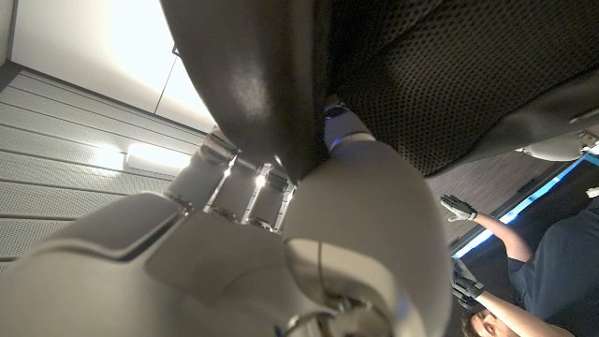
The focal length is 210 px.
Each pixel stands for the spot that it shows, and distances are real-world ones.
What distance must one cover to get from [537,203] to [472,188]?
0.476 meters

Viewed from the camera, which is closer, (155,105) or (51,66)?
(51,66)

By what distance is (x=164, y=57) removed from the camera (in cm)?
182.4

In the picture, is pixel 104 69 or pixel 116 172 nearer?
pixel 116 172

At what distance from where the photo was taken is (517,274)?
4.149ft

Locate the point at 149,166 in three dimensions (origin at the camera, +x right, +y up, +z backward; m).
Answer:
(-1.105, 0.051, -1.568)

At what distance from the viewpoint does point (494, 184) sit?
190.3cm

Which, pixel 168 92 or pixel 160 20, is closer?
pixel 160 20

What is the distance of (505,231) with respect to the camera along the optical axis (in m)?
1.380

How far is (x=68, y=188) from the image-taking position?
1156 millimetres

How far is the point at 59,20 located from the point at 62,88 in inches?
17.65

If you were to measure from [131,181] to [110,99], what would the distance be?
0.924 m

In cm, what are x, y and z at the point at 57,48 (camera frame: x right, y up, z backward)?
(-171.9, 83.7, -150.1)

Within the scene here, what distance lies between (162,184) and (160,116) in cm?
92.4

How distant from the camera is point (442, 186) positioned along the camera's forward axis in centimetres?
194.9

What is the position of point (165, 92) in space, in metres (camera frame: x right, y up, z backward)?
(-1.250, 0.721, -1.992)

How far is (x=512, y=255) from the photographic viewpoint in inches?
52.71

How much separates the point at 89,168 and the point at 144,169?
304 mm

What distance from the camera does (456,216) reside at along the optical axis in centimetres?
161.9

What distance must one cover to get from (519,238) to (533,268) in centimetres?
21.4

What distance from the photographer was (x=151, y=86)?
1.914m

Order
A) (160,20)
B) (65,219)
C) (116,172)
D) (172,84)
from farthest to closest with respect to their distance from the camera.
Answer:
(172,84), (160,20), (116,172), (65,219)

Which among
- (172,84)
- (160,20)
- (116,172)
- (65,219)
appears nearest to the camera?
(65,219)
